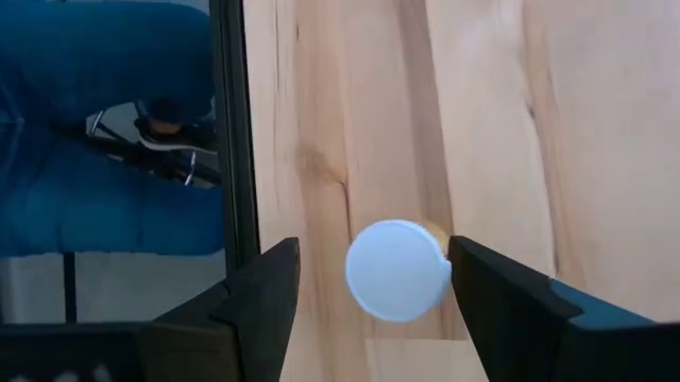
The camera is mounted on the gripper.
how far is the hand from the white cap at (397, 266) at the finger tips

0.8 in

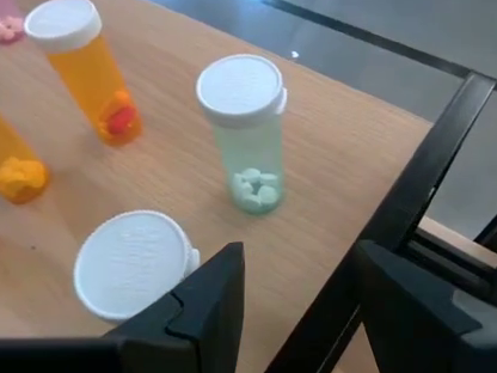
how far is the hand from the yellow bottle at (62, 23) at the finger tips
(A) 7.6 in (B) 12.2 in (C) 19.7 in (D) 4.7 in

(D)

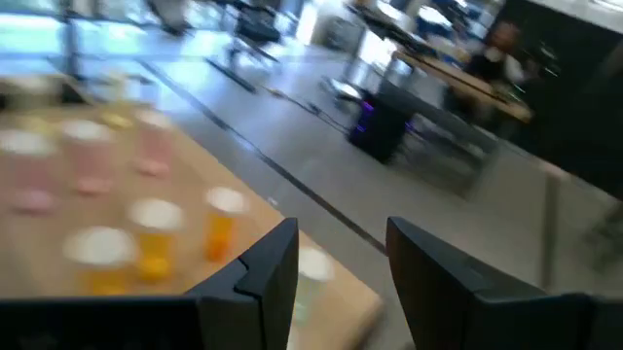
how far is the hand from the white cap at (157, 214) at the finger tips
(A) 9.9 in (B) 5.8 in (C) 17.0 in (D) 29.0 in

(B)

